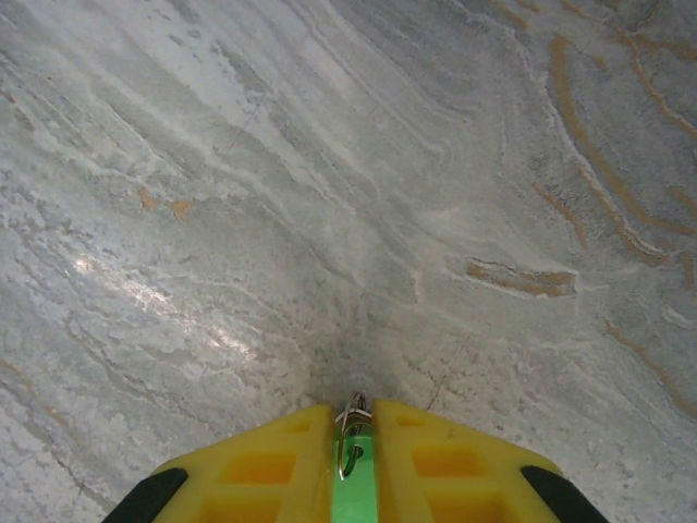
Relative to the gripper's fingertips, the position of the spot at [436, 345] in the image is higher.
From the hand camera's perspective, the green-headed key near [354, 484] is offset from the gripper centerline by 2 centimetres down.
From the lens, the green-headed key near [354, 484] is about 10 centimetres away.
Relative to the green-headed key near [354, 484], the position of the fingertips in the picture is higher.
